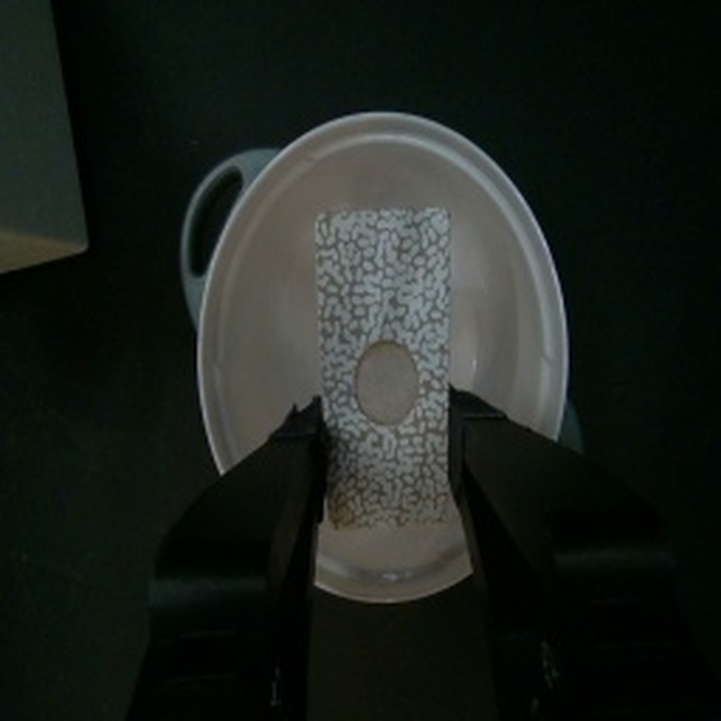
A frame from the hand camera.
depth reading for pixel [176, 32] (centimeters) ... 17.7
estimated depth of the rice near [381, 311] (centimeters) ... 11.9
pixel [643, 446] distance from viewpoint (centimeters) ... 16.9
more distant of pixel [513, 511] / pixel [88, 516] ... pixel [88, 516]
